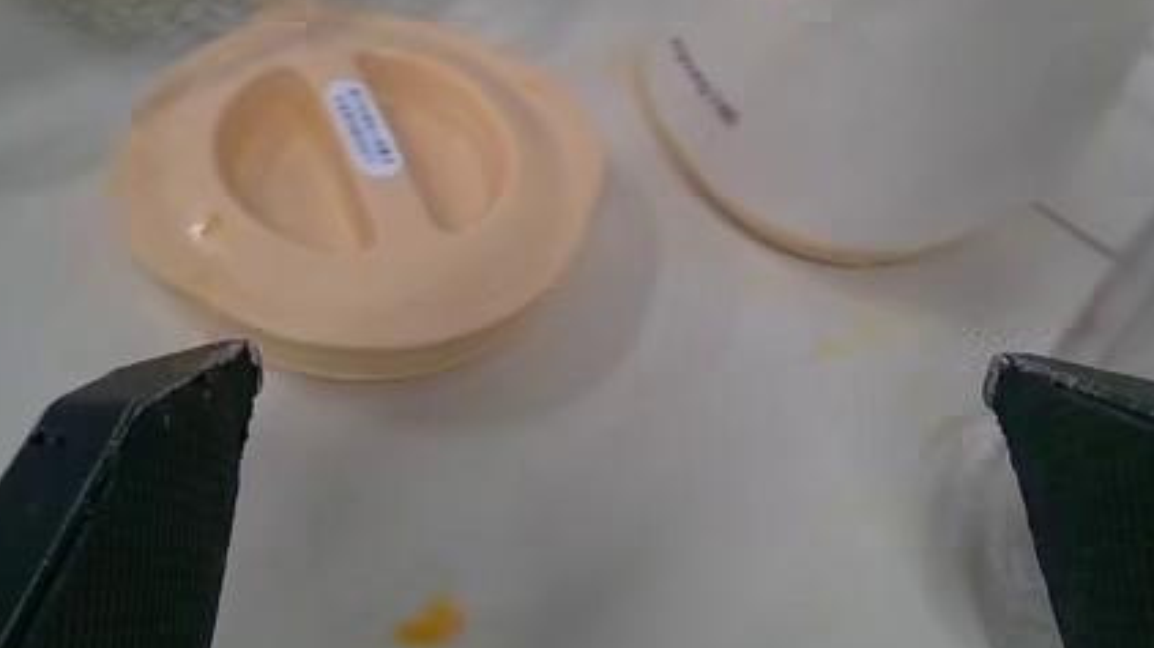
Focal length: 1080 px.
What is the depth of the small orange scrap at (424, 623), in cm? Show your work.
True span ≈ 1.6 cm
Opposite edges: (395, 623), (463, 623)
Span in pixels = 463 − 395 = 68 px
Depth = focal length × true span / span in pixels = 1080 × 1.6 / 68 = 25.4 cm
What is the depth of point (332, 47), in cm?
33.0
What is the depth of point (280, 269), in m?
0.277
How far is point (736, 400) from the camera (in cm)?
29.6
